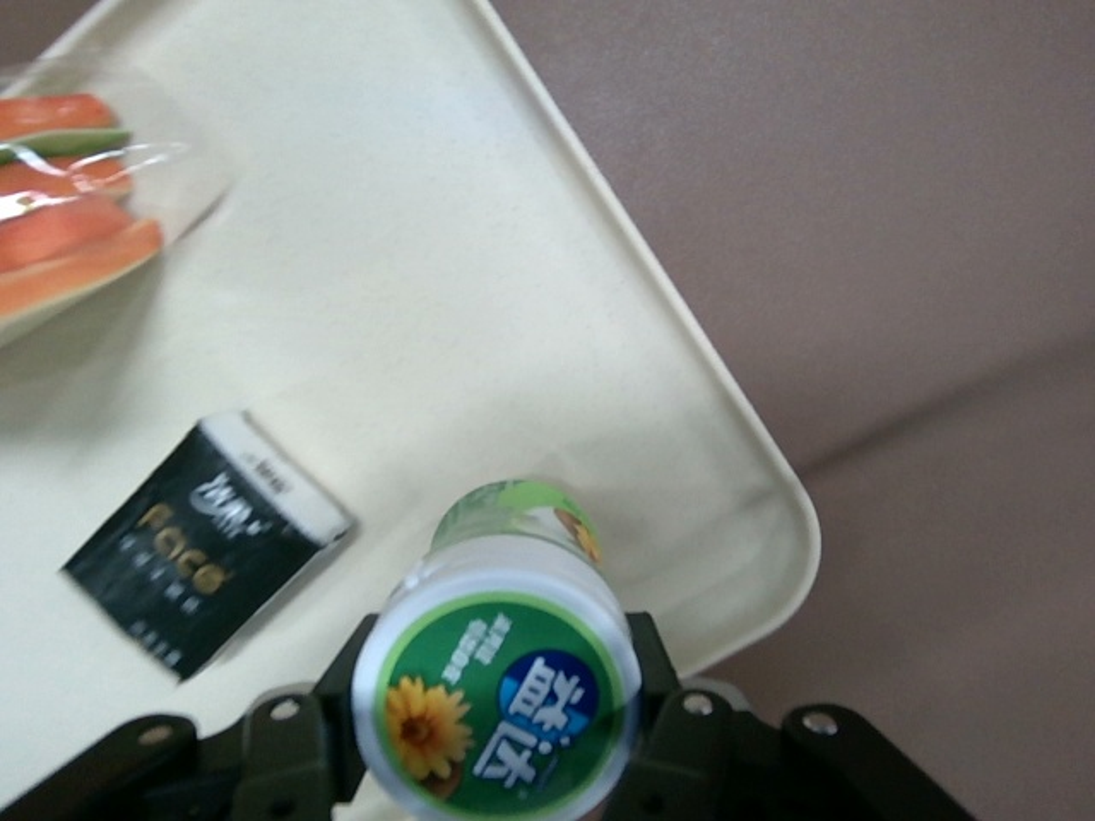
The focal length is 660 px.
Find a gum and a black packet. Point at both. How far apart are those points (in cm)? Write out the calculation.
Gum: at (505, 667), depth: about 11.8 cm
Black packet: at (207, 561), depth: about 19.9 cm
Offset in the image plane: about 9.7 cm
Depth offset = 19.9 - 11.8 = 8.1 cm
Straight-line distance = sqrt(offset in the image plane^2 + depth offset^2) = sqrt(9.7^2 + 8.1^2) = 12.6 cm
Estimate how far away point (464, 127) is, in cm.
19.6
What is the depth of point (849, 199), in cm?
19.0
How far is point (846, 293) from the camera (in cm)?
19.5
